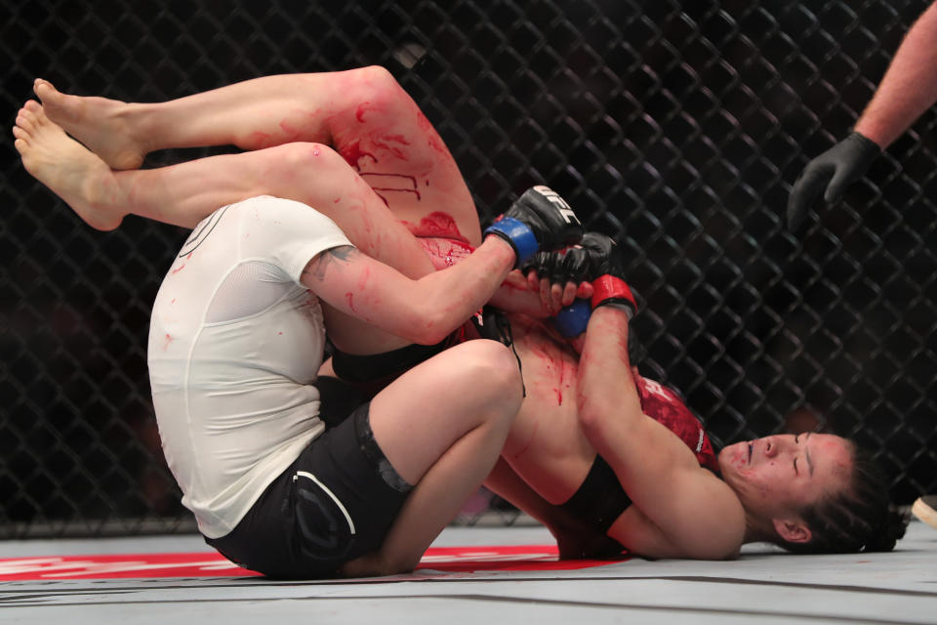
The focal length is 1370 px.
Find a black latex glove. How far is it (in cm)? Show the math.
Pixel: (831, 175)
Edges: (788, 213), (871, 140)
Size in pixels = sqrt((871 - 788)^2 + (213 - 140)^2) = 111 px
Physical size ≈ 18.1 cm
Distance from the camera = focal length * physical size / size in pixels = 1370 * 18.1 / 111 = 223.4 cm
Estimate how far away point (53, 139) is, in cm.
182.5
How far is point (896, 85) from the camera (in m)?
2.192
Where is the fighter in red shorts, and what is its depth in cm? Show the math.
Pixel: (551, 367)
Edges: (42, 86), (874, 549)
Size in pixels = sqrt((874 - 42)^2 + (549 - 86)^2) = 952 px
Physical size ≈ 131.8 cm
Distance from the camera = focal length * physical size / size in pixels = 1370 * 131.8 / 952 = 189.7 cm
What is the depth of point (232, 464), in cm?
166.2
